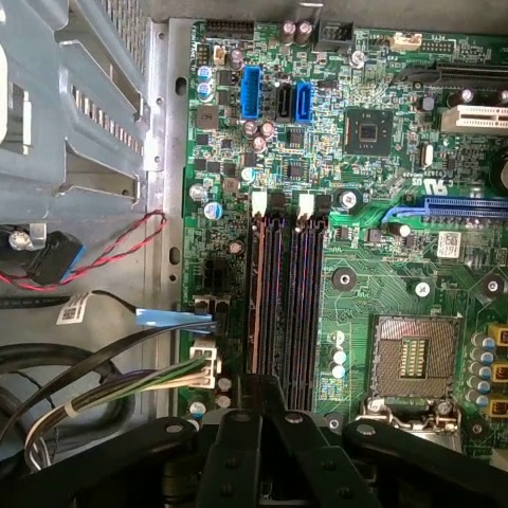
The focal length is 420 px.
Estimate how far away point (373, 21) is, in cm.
19.1
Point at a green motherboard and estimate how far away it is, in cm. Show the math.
Location: (387, 238)
Opposite edges: (374, 403), (378, 30)
Apparent span = √((378 − 374)² + (403 − 30)²) = 373 px
Actual span ≈ 18.2 cm
Depth = focal length × actual span ÷ apparent span = 420 × 18.2 ÷ 373 = 20.5 cm
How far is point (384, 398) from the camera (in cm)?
21.2
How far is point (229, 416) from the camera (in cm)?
11.8
